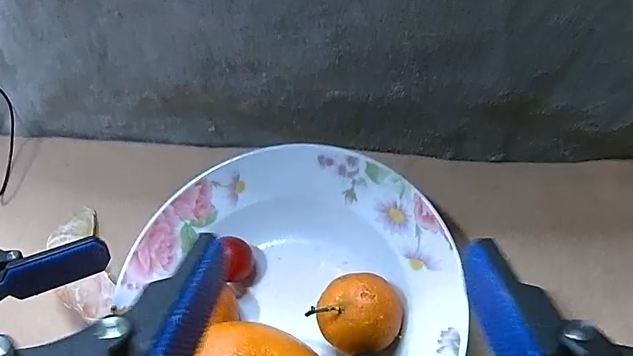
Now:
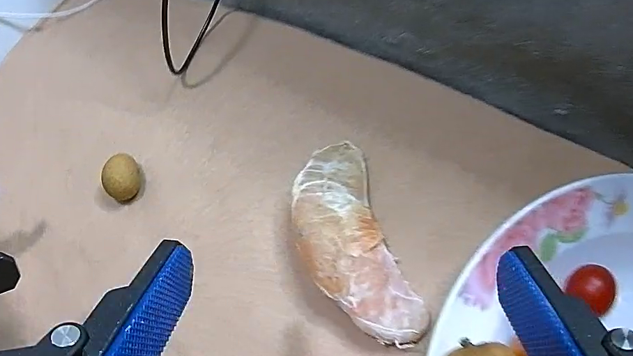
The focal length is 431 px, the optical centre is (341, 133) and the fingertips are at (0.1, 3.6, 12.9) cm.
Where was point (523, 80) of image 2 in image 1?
[175, 118]
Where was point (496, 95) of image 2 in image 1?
[175, 135]
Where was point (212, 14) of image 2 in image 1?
[12, 146]
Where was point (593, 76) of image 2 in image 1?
[192, 96]
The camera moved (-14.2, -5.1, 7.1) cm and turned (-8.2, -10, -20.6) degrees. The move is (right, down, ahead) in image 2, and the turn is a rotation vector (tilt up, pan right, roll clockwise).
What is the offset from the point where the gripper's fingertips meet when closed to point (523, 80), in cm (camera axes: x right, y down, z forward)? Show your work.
In image 1: (175, 118)
Lens distortion: too large to triangulate
Depth by eye ≈ 20.8 cm
Right of the camera ≈ 9.4 cm
Down from the camera ≈ -2.7 cm
Offset = (right, down, depth) - fingertips = (9.4, -2.7, 20.8) - (0.1, 3.6, 12.9) = (9.3, -6.3, 7.9) cm
Is that point where the fingertips would close? no
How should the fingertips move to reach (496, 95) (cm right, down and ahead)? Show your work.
In image 1: (175, 135)
Lens distortion: too large to triangulate
Depth by eye ≈ 23.1 cm
Right of the camera ≈ 8.7 cm
Down from the camera ≈ -2.1 cm
Offset = (right, down, depth) - fingertips = (8.7, -2.1, 23.1) - (0.1, 3.6, 12.9) = (8.6, -5.7, 10.2) cm
Is that point where the fingertips would close? no
